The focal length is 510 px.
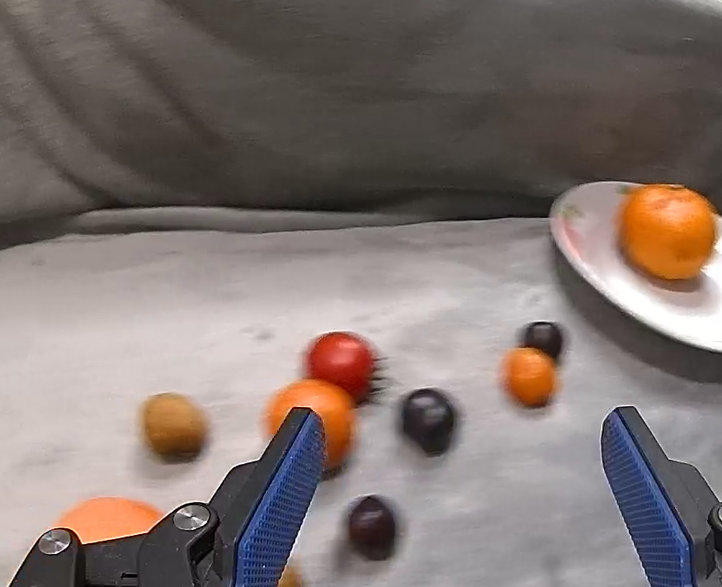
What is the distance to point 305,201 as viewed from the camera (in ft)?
1.091

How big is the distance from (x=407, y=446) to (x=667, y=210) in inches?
8.60

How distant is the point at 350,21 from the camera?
0.245 meters

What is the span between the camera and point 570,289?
0.298 meters

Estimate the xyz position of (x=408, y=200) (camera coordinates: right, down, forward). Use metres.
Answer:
(0.032, -0.064, 0.346)

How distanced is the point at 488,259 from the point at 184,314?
186 millimetres

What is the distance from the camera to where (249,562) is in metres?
0.074

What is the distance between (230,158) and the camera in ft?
0.985

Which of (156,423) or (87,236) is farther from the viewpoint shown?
(87,236)

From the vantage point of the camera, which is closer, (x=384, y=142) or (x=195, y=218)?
(x=384, y=142)

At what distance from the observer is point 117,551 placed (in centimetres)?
7.8

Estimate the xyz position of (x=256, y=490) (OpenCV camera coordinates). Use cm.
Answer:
(-2.1, 3.7, 9.0)

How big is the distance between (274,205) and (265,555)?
0.276m

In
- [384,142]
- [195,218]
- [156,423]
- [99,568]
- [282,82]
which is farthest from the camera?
[195,218]

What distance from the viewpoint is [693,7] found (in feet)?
0.843

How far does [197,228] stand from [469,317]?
7.26 inches

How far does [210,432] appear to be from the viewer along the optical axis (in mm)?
216

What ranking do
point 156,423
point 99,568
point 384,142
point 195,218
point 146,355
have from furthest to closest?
point 195,218 > point 384,142 > point 146,355 > point 156,423 > point 99,568

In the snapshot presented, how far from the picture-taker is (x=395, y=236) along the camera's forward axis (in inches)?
12.88

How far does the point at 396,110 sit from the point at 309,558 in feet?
0.779

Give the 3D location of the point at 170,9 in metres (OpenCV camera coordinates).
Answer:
(-0.110, -0.148, 0.230)

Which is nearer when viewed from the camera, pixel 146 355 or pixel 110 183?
pixel 146 355

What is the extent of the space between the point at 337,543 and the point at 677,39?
36.8 cm
